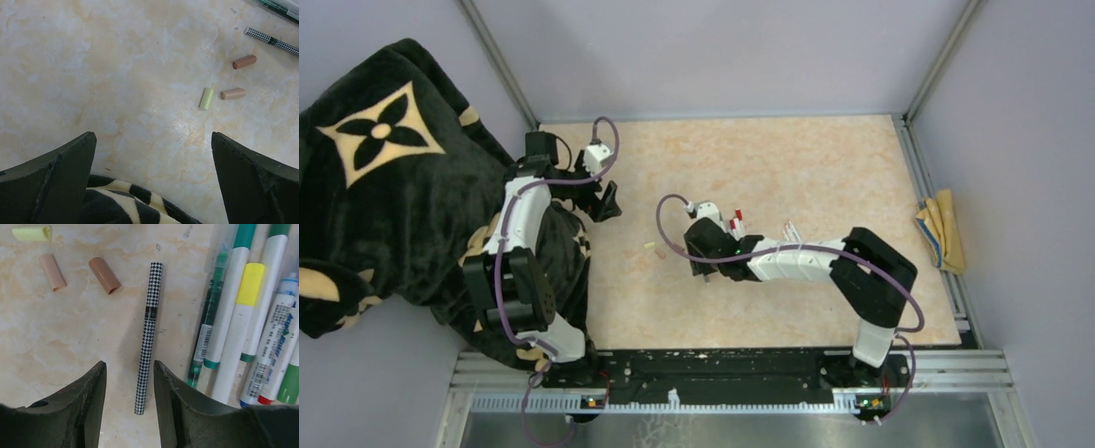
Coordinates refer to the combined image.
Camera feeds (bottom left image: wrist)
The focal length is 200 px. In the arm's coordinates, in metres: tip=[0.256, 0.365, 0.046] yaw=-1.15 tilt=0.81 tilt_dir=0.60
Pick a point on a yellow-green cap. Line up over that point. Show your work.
Yellow-green cap: at (31, 233)
Where the gripper would land: (137, 358)
Gap right in the image ≈ -0.092 m
Gap up in the image ≈ 0.108 m
Image right, in the arm's axes = (cos(yaw), sin(yaw)) = (cos(-1.15), sin(-1.15)) = (0.408, -0.913)
Image up, in the arm's axes = (-sin(yaw), cos(yaw)) = (0.913, 0.408)
Move = gap right × image right + gap up × image up = -0.092 × (0.408, -0.913) + 0.108 × (0.913, 0.408) = (0.061, 0.128) m
New position = tip + move = (0.256, 0.365) + (0.061, 0.128) = (0.317, 0.493) m
Length of the move = √(0.061² + 0.128²) = 0.142 m
Lined up before moving (within 0.02 m)? 0.142 ≥ 0.02, so no
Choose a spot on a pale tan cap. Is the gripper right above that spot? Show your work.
Pale tan cap: at (52, 272)
Where the gripper would land: (137, 358)
Gap right in the image ≈ -0.075 m
Gap up in the image ≈ 0.075 m
Image right, in the arm's axes = (cos(yaw), sin(yaw)) = (cos(-1.15), sin(-1.15)) = (0.408, -0.913)
Image up, in the arm's axes = (-sin(yaw), cos(yaw)) = (0.913, 0.408)
Move = gap right × image right + gap up × image up = -0.075 × (0.408, -0.913) + 0.075 × (0.913, 0.408) = (0.038, 0.099) m
New position = tip + move = (0.256, 0.365) + (0.038, 0.099) = (0.294, 0.464) m
Length of the move = √(0.038² + 0.099²) = 0.106 m
Lined up (within 0.02 m)? 0.106 ≥ 0.02, so no
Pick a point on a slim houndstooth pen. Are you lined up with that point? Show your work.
Slim houndstooth pen: at (148, 338)
Where the gripper would land: (137, 358)
Gap right in the image ≈ 0.010 m
Gap up in the image ≈ 0.018 m
Image right, in the arm's axes = (cos(yaw), sin(yaw)) = (cos(-1.15), sin(-1.15)) = (0.408, -0.913)
Image up, in the arm's axes = (-sin(yaw), cos(yaw)) = (0.913, 0.408)
Move = gap right × image right + gap up × image up = 0.010 × (0.408, -0.913) + 0.018 × (0.913, 0.408) = (0.021, -0.002) m
New position = tip + move = (0.256, 0.365) + (0.021, -0.002) = (0.277, 0.363) m
Length of the move = √(0.021² + (-0.002)²) = 0.021 m
Lined up (within 0.02 m)? 0.021 ≥ 0.02, so no
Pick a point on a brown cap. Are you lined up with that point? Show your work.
Brown cap: at (104, 275)
Where the gripper would land: (137, 358)
Gap right in the image ≈ -0.026 m
Gap up in the image ≈ 0.070 m
Image right, in the arm's axes = (cos(yaw), sin(yaw)) = (cos(-1.15), sin(-1.15)) = (0.408, -0.913)
Image up, in the arm's axes = (-sin(yaw), cos(yaw)) = (0.913, 0.408)
Move = gap right × image right + gap up × image up = -0.026 × (0.408, -0.913) + 0.070 × (0.913, 0.408) = (0.053, 0.052) m
New position = tip + move = (0.256, 0.365) + (0.053, 0.052) = (0.309, 0.417) m
Length of the move = √(0.053² + 0.052²) = 0.074 m
Lined up (within 0.02 m)? 0.074 ≥ 0.02, so no
